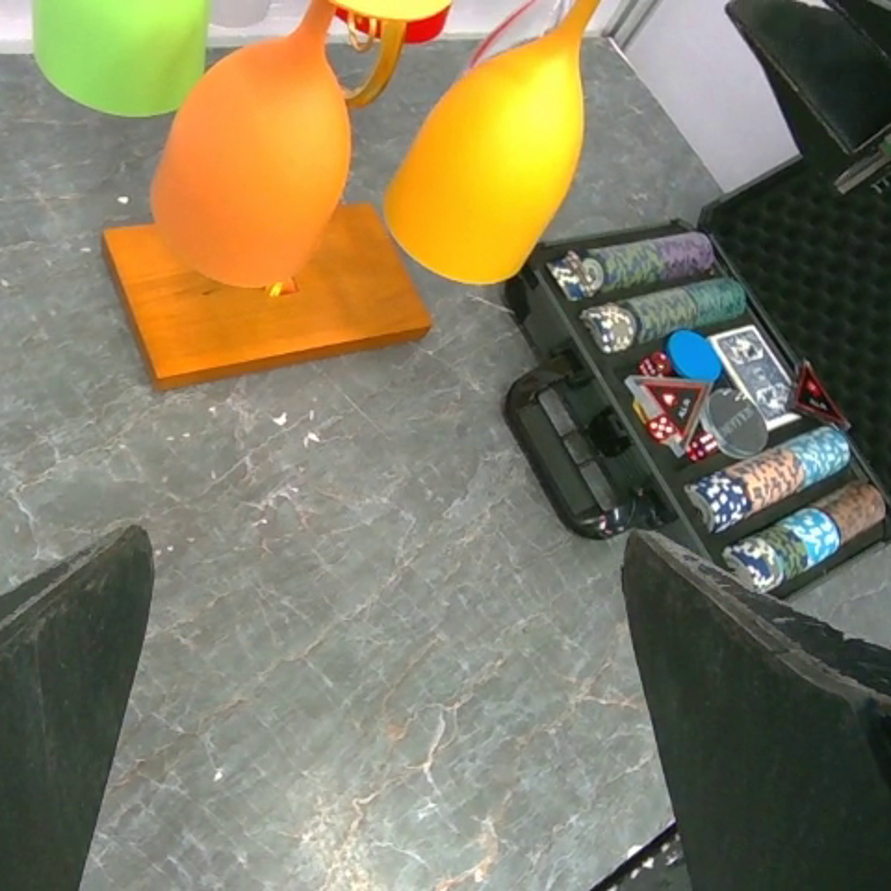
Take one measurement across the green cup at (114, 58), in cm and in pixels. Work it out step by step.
Physical size ~ 7.9 cm
Endpoints: (36, 58), (205, 58)
Apparent size = 205 - 36 = 169 px
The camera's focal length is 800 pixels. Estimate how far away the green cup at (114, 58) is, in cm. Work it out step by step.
Distance = focal length * physical size / apparent size = 800 * 7.9 / 169 = 37.4 cm
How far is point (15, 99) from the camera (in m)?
0.585
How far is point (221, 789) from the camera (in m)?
0.432
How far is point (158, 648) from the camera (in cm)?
45.2
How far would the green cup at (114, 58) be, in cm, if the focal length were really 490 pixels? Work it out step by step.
Distance = focal length * physical size / apparent size = 490 * 7.9 / 169 = 22.9 cm
